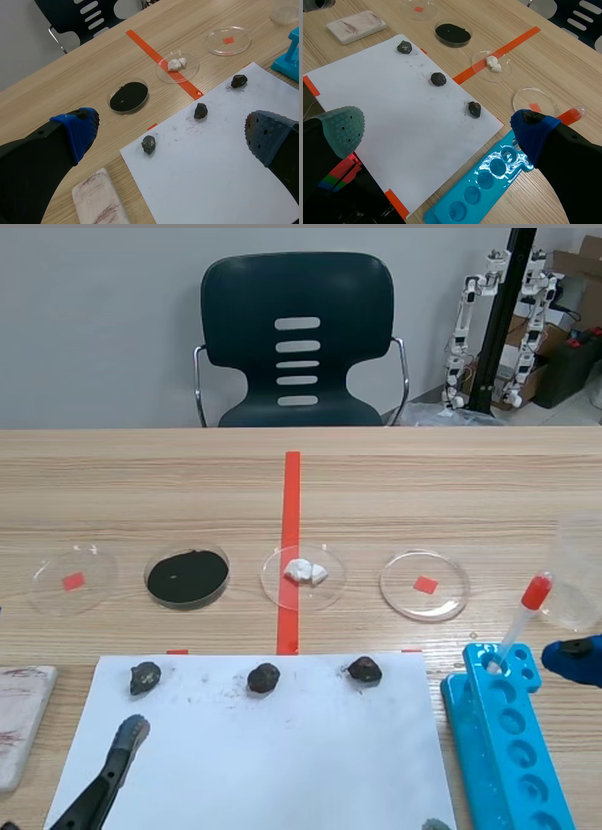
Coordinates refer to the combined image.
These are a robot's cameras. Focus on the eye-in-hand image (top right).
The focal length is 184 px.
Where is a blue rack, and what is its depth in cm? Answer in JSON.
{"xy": [497, 165], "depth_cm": 27.2}
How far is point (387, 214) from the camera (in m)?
0.239
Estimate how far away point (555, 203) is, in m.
0.272
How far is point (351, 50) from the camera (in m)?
0.358
